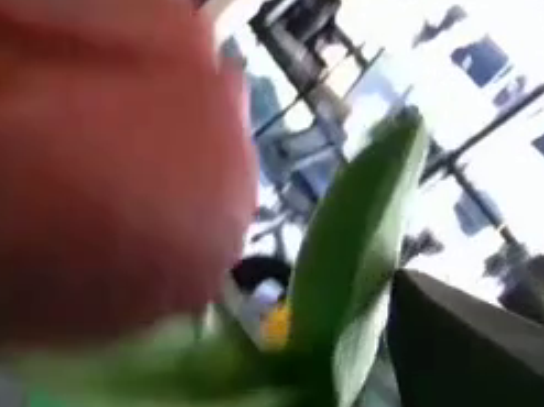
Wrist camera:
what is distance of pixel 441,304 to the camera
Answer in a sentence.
The distance from the camera to pixel 441,304 comes out to 9.5cm.

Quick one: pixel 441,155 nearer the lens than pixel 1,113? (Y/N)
N.

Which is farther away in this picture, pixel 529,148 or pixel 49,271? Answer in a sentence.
Depth comparison of pixel 529,148 and pixel 49,271: the farther is pixel 529,148.

